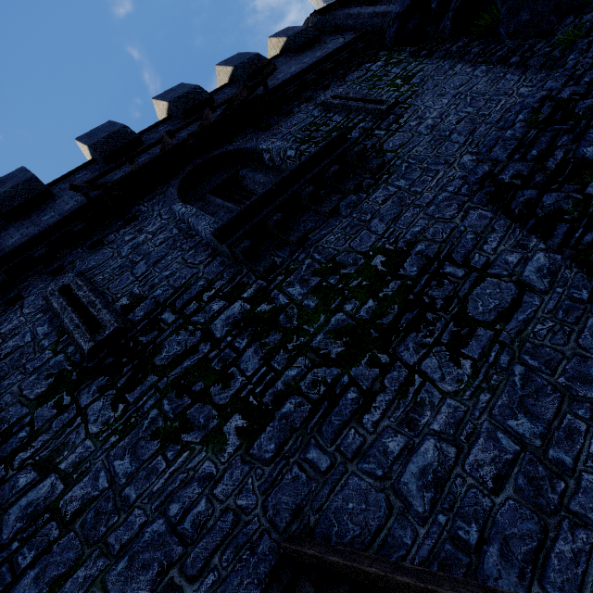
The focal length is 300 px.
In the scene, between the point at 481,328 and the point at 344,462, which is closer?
the point at 344,462

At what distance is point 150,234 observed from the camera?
705cm

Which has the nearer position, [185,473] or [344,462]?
[344,462]

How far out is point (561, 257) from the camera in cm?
456

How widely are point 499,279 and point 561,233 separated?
1.33m

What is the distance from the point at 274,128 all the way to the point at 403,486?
9.66 meters

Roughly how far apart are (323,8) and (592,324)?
1926cm

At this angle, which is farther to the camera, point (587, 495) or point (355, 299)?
point (355, 299)

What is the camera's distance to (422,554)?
2.88 m

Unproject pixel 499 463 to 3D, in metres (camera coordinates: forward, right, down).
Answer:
(3.19, 2.19, 1.80)

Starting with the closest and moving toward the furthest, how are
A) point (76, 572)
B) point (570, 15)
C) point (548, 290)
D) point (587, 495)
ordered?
point (587, 495)
point (76, 572)
point (548, 290)
point (570, 15)

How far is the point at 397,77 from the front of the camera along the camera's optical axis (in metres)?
9.80

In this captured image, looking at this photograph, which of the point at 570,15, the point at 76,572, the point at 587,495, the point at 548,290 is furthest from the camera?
the point at 570,15

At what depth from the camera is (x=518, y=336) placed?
3965 millimetres

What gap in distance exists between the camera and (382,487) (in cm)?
326

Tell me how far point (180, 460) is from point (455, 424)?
11.3 ft

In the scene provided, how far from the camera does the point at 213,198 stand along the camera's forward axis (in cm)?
811

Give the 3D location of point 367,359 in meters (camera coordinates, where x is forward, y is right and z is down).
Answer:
(4.18, 1.00, 0.88)

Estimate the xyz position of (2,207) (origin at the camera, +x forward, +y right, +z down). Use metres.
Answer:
(7.80, -7.74, -2.35)

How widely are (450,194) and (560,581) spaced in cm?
567

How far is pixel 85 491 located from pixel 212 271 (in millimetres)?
3804

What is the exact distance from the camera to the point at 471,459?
10.7 ft

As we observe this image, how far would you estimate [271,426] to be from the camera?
3877 mm
